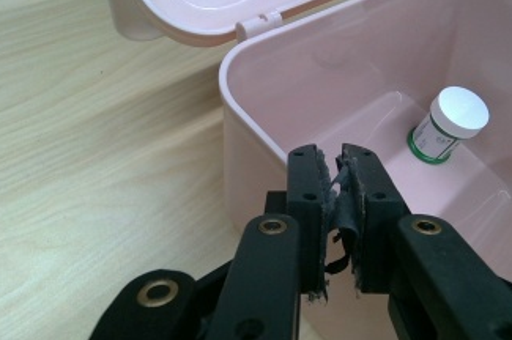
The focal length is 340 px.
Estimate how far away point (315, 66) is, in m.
0.193
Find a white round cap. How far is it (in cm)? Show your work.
Position in the image: (459, 110)
Opposite edges: (440, 93), (478, 131)
Apparent size = √((478 − 440)² + (131 − 93)²) = 54 px
Actual size ≈ 3.8 cm
Distance from the camera = focal length × actual size ÷ apparent size = 340 × 3.8 ÷ 54 = 23.9 cm
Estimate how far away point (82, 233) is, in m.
0.207
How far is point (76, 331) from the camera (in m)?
0.182
